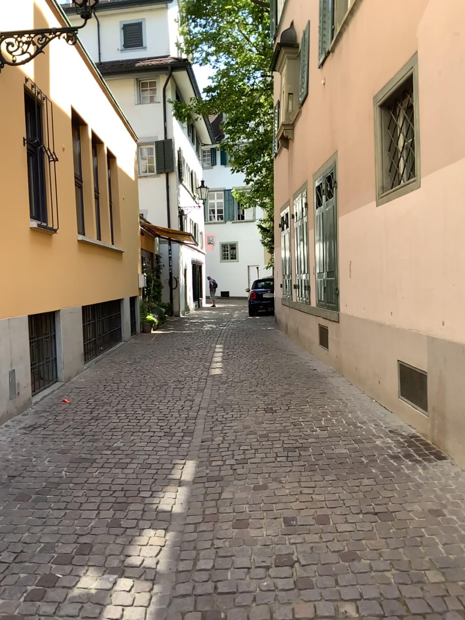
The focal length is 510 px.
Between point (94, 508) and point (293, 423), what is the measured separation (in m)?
2.19

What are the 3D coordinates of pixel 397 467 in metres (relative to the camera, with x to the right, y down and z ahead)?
(1.18, 1.15, 3.71)

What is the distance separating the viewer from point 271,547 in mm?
2752

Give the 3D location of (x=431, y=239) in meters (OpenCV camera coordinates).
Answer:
(1.58, -0.55, 4.11)

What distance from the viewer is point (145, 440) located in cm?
455

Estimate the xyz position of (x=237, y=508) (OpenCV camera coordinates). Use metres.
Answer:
(0.02, 1.26, 3.22)

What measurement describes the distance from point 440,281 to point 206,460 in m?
2.31

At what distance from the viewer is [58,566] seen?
2641mm

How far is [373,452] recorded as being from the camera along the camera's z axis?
402 cm

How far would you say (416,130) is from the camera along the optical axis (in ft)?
13.9

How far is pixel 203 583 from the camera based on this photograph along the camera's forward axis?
8.15ft

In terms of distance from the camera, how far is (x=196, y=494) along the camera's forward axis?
3.46 metres

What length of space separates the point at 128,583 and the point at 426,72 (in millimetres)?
4046

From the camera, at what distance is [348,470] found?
3.72 m

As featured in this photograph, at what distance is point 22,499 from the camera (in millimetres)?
3396

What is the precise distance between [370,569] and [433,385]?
2.02 metres

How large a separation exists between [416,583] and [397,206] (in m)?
3.30
